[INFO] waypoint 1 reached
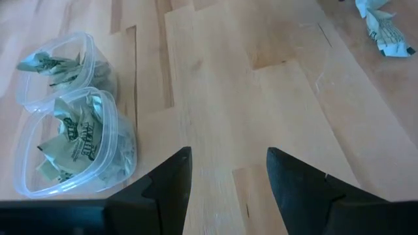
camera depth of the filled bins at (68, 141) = 167 millimetres
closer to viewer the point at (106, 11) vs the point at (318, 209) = the point at (318, 209)
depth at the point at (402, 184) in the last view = 142 millimetres
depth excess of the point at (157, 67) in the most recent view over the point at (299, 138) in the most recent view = 78 millimetres
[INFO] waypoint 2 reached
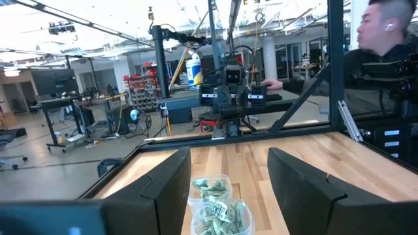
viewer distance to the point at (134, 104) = 3581 millimetres
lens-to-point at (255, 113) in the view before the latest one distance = 193 millimetres
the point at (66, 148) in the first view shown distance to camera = 165 millimetres
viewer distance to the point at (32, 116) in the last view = 4015 millimetres
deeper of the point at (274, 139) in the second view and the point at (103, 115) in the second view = the point at (103, 115) in the second view
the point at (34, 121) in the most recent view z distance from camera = 3909 millimetres
